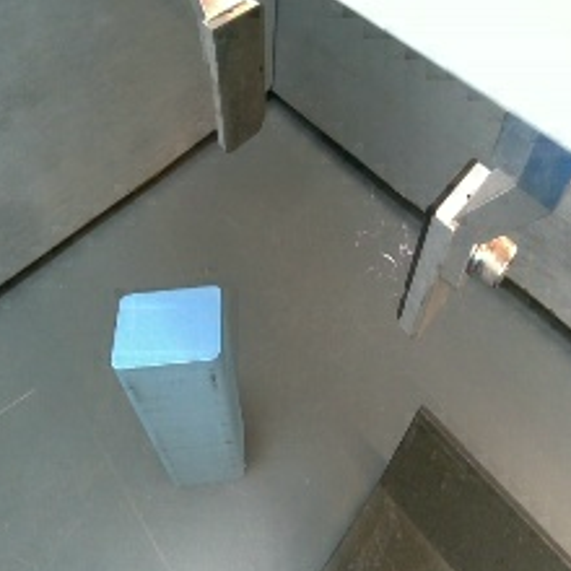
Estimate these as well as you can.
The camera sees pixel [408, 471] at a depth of 21.0 centimetres.
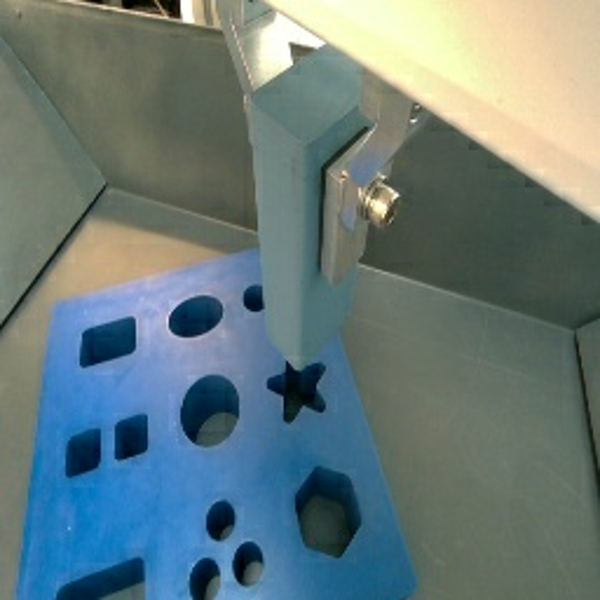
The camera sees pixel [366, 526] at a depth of 23.0 centimetres.
